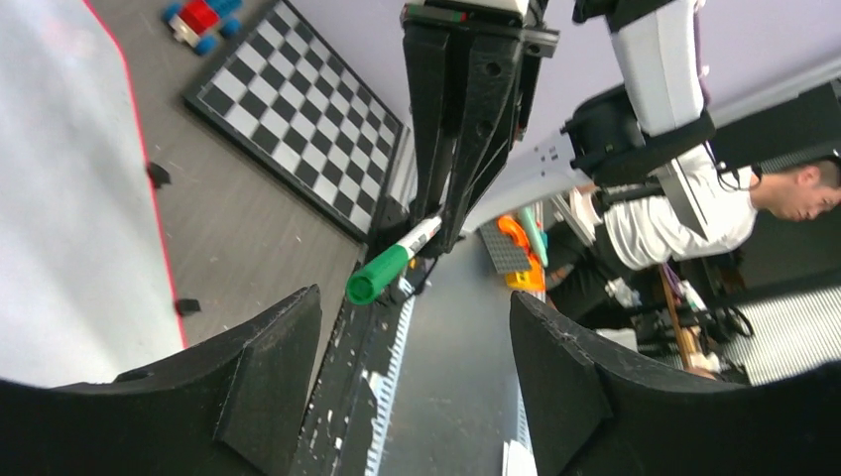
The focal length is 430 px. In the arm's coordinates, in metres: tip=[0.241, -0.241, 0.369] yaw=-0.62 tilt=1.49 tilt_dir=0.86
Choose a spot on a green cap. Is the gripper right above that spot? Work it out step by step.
Green cap: pixel (378, 273)
Spot straight below the gripper: (100, 420)
Gap right in the picture ≈ 0.004 m
Gap up in the picture ≈ 0.018 m
Picture right, in the arm's axes = (cos(yaw), sin(yaw)) = (cos(-0.62), sin(-0.62)) = (0.814, -0.581)
Picture up, in the arm's axes = (-sin(yaw), cos(yaw)) = (0.581, 0.814)
Move = gap right × picture right + gap up × picture up = 0.004 × (0.814, -0.581) + 0.018 × (0.581, 0.814) = (0.014, 0.012) m
Goal = tip + move = (0.241, -0.241) + (0.014, 0.012) = (0.255, -0.229) m
Distance to move = √(0.014² + 0.012²) = 0.018 m
Lined up (within 0.02 m)? 0.018 < 0.02, so yes
